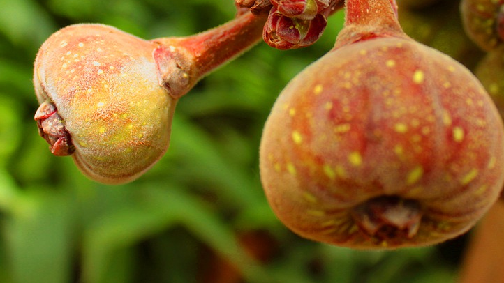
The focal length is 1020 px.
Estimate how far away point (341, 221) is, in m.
0.17
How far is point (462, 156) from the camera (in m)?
0.15
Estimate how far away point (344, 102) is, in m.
0.15
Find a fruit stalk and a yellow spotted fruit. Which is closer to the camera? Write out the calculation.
Fruit stalk: pixel (205, 51), depth ≈ 17.9 cm
Yellow spotted fruit: pixel (380, 133), depth ≈ 15.2 cm
Comparison: 15.2 < 17.9
Closer to the camera: yellow spotted fruit
